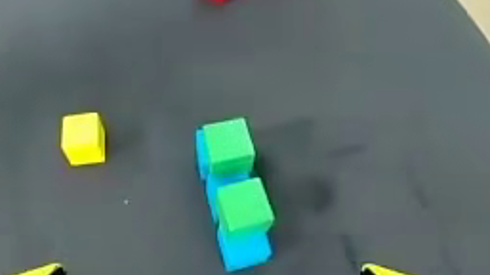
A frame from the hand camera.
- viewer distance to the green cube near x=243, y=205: 25 centimetres.
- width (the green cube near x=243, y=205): 3 centimetres.
